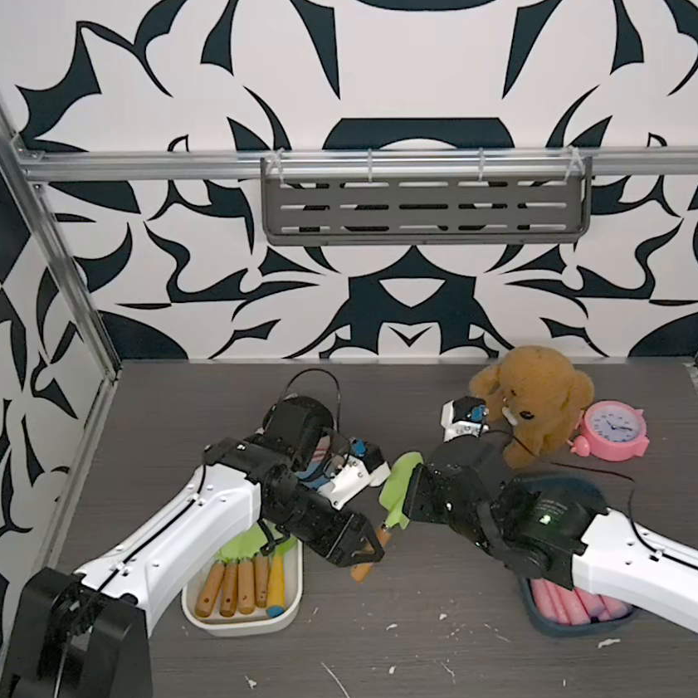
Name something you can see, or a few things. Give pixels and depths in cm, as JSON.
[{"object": "pink alarm clock", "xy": [608, 430], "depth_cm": 110.1}]
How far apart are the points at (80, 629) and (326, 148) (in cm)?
74.6
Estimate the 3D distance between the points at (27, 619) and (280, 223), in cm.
68.3
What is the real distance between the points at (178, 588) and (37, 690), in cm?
12.7
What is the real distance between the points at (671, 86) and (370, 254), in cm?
50.9
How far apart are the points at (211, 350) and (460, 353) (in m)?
0.50
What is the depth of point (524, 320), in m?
1.21
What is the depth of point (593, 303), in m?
1.18
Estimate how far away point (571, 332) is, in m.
1.23
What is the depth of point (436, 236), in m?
0.95
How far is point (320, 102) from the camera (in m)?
0.89
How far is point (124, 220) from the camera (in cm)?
102.9
